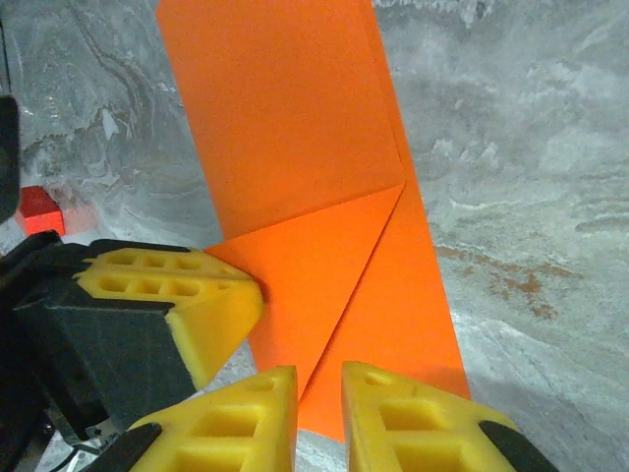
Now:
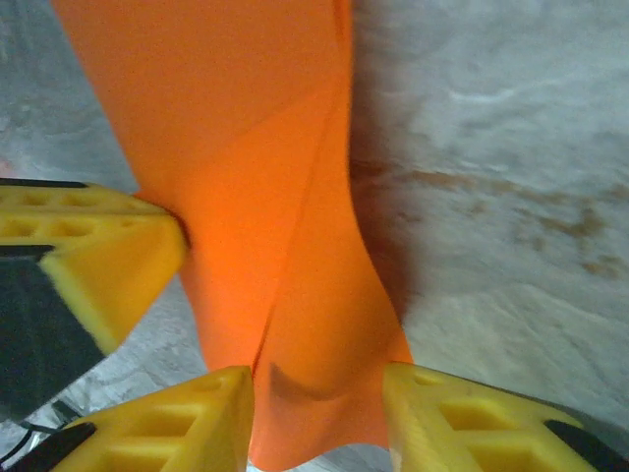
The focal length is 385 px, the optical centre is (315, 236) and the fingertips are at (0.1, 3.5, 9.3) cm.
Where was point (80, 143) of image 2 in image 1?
[179, 202]
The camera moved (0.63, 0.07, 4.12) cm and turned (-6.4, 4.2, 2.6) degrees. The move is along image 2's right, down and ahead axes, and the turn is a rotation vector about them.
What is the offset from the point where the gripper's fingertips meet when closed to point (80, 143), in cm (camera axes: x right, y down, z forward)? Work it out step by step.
Match in image 1: (179, 202)
Lens distortion: small
Without the rotation = (179, 202) rotated by (6.4, -4.2, -2.6) degrees = (141, 164)
Parallax in x = 141 - 80 = 61 px
Pixels from centre = 141 - 315 = -174 px
Depth = (focal length * move right - pixels from centre * move ahead) / parallax = (385 * 0.63 - (-174) * 4.12) / 61 = (242.55 - (-716.88)) / 61 = 959.43 / 61 = 15.7 cm
Right of the camera: about -9.7 cm
Down from the camera: about -3.9 cm
Offset = (right, down, depth) - fingertips = (-9.7, -3.9, 15.7) - (0.1, 3.5, 9.3) = (-9.8, -7.4, 6.4) cm
Between the fingers? no
